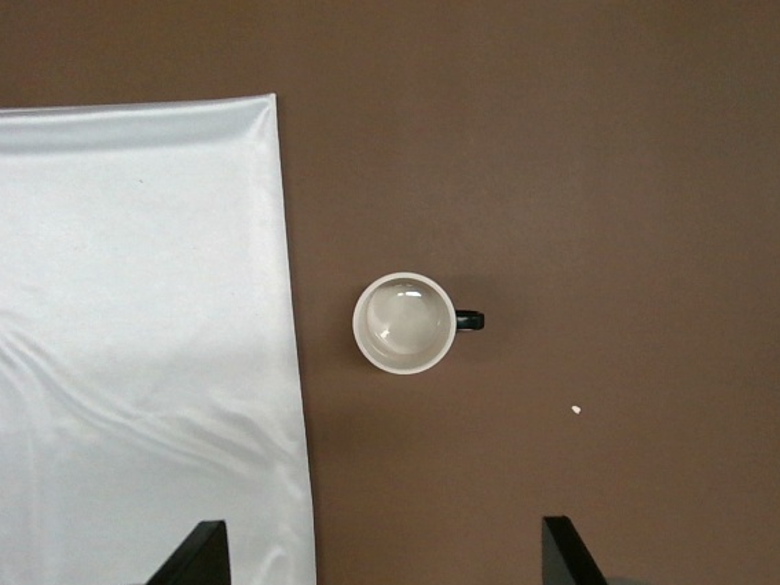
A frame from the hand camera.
**Forward distance along the gripper's pointing direction, fingertips to the mug?
A) 41.6 cm B) 22.0 cm C) 78.4 cm D) 148.0 cm**
A

**How much up-down offset separates the mug from the TCP's approach line in the tool frame?
A) up: 2.5 cm B) down: 2.5 cm**
A

